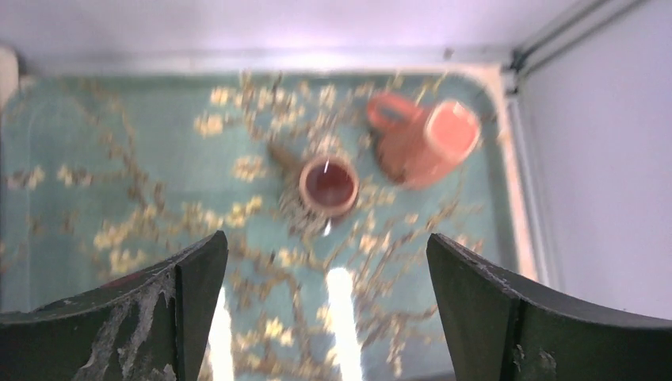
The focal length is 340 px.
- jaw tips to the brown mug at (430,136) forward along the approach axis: 11.7cm
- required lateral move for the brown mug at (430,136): right
